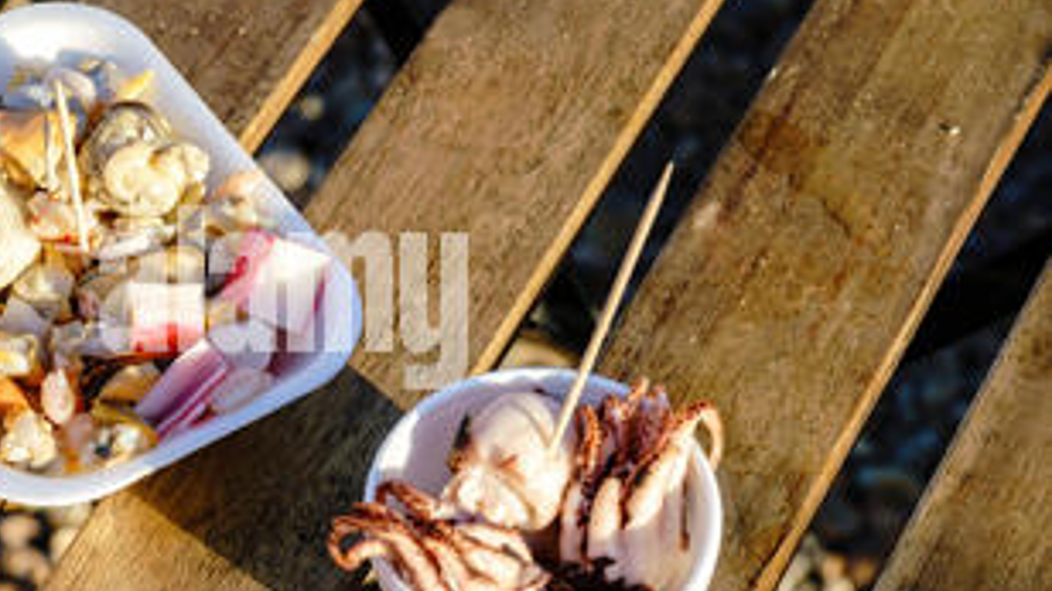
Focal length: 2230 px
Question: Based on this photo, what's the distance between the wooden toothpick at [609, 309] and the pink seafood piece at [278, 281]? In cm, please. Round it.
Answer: roughly 10 centimetres

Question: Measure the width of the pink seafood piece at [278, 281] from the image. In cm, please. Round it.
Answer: roughly 2 centimetres

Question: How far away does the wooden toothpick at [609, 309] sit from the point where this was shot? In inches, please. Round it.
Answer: roughly 16 inches

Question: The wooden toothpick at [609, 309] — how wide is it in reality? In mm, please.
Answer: roughly 2 millimetres

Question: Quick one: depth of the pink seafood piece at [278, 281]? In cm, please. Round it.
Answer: roughly 49 centimetres

